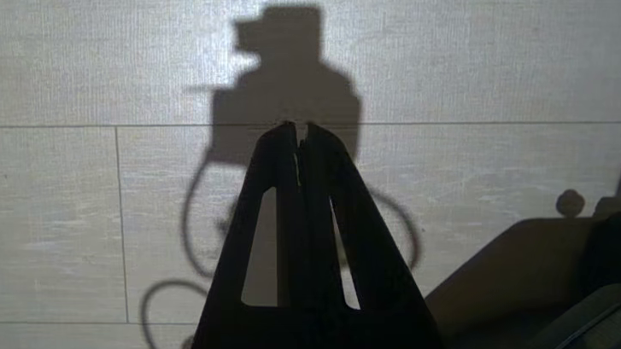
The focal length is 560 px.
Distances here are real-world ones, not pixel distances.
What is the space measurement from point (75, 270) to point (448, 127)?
0.375 metres

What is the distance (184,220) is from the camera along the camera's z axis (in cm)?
51.2

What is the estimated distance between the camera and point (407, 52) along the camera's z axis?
1.636 ft

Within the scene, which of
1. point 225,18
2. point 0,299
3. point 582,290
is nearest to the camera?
point 225,18

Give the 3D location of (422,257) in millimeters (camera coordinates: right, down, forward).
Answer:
(104, 78, 543)

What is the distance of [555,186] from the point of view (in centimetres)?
54.0

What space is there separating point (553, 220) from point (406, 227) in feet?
0.453

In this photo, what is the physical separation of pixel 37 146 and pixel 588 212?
517mm

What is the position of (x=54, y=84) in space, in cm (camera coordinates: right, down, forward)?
(-23.0, -8.2, 47.4)

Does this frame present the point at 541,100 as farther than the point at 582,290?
No

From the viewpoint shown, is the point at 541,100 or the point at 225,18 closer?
the point at 225,18

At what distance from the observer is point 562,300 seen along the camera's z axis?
0.564m

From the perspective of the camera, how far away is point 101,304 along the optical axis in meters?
0.523

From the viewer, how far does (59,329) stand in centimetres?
52.6

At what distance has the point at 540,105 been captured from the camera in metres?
0.521

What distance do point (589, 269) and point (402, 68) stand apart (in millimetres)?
255

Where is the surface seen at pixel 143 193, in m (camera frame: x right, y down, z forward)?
(-0.156, 0.017, 0.503)

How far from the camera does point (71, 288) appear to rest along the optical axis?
51.7cm

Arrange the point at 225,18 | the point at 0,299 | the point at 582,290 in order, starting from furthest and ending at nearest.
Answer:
the point at 582,290 → the point at 0,299 → the point at 225,18

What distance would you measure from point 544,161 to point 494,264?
107 mm

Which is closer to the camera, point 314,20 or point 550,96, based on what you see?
point 314,20

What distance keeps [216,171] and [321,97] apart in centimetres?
11.7

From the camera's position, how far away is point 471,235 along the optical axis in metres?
0.543
